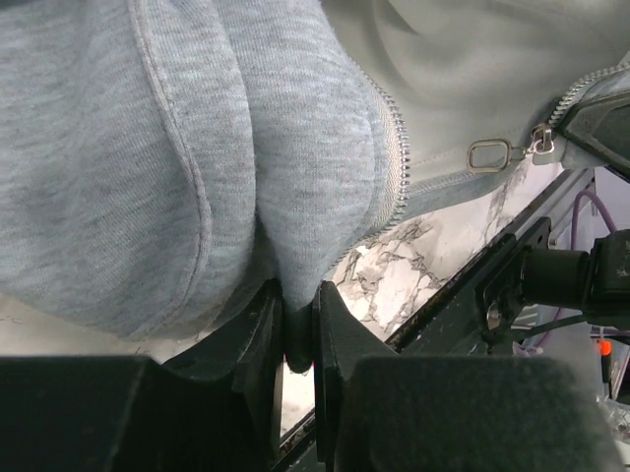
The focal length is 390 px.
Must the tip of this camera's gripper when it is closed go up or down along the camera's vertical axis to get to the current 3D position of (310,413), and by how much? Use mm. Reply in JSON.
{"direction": "down", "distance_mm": 87}

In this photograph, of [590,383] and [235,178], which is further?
[590,383]

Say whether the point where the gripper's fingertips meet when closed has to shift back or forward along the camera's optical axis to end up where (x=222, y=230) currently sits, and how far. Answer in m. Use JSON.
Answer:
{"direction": "back", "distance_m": 0.039}

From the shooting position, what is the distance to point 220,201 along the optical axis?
0.11 m

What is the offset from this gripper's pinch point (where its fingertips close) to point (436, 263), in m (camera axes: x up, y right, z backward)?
(0.000, 0.107, -0.177)

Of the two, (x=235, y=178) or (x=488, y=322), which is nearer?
(x=235, y=178)

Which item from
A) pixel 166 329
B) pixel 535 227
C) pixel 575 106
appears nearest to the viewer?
pixel 166 329

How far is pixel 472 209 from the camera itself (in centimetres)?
36.6

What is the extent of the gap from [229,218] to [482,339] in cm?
35.2

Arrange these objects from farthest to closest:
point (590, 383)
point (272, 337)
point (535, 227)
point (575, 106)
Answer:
point (590, 383) → point (535, 227) → point (575, 106) → point (272, 337)

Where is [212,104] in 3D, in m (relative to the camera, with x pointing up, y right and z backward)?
(0.035, -0.027, -0.099)

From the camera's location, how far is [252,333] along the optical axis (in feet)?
0.30

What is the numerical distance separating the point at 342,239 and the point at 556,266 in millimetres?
365

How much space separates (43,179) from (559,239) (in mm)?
586

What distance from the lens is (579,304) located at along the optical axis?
1.241 ft

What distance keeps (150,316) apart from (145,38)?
0.260ft

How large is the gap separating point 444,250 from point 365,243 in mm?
104

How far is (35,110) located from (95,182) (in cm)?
3.2

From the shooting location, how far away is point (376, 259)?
0.895 feet

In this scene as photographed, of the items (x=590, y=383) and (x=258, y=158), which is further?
(x=590, y=383)

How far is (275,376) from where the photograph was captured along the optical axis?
10.7 centimetres

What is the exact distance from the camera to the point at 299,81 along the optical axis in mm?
103

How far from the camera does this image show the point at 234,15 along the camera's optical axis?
101mm

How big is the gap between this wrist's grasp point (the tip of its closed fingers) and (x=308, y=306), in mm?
28

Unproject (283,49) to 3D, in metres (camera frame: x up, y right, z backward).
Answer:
(0.051, -0.009, -0.102)

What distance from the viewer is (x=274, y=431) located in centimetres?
10.6

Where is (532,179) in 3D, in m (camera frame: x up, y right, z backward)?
(0.075, 0.260, -0.465)
